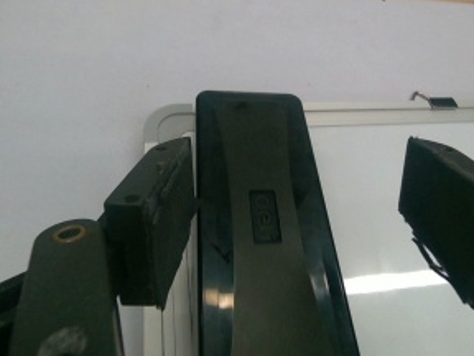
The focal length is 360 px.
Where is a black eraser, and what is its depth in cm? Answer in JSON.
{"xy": [267, 233], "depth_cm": 12.8}
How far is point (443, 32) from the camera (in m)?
0.30
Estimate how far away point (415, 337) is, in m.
0.15
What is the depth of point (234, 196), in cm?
13.5
